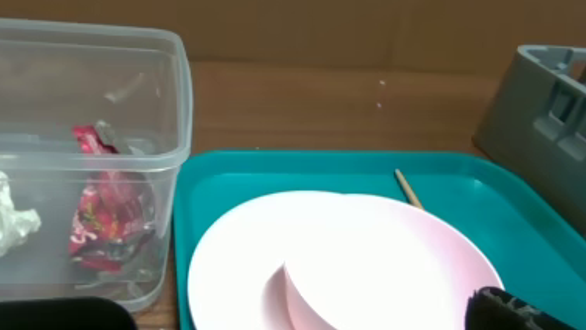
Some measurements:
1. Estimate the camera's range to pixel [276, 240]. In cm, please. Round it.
Pixel [276, 240] sits about 34 centimetres away.
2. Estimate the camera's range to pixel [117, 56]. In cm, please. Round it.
Pixel [117, 56] sits about 37 centimetres away.
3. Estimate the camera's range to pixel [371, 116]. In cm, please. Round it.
Pixel [371, 116] sits about 56 centimetres away.
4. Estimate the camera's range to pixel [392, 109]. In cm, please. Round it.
Pixel [392, 109] sits about 58 centimetres away.
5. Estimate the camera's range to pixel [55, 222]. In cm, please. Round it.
Pixel [55, 222] sits about 25 centimetres away.
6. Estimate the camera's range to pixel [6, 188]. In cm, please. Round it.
Pixel [6, 188] sits about 23 centimetres away.
